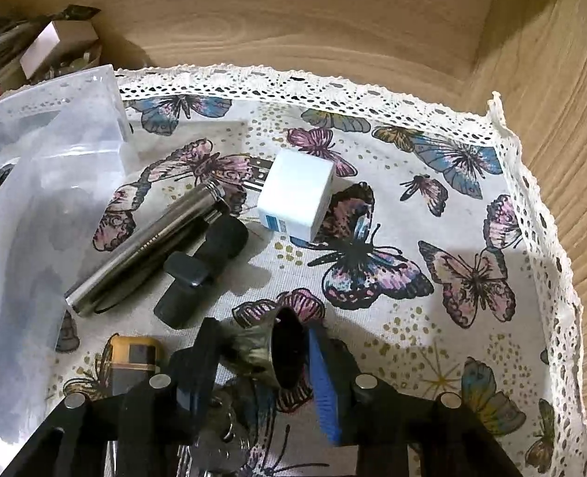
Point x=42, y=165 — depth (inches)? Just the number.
6.3
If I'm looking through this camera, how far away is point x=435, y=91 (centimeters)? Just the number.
26.9
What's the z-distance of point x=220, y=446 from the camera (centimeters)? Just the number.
9.0
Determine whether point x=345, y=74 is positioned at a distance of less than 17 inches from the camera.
Yes
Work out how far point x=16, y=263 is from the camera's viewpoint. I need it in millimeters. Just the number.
119
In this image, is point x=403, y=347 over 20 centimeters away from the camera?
No
